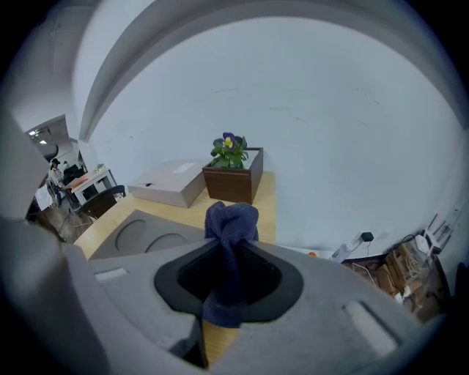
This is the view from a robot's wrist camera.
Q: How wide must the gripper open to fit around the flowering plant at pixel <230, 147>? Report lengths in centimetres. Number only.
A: 8.4
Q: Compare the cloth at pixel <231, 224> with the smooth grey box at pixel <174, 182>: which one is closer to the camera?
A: cloth
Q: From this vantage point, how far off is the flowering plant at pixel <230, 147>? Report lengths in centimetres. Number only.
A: 24.0
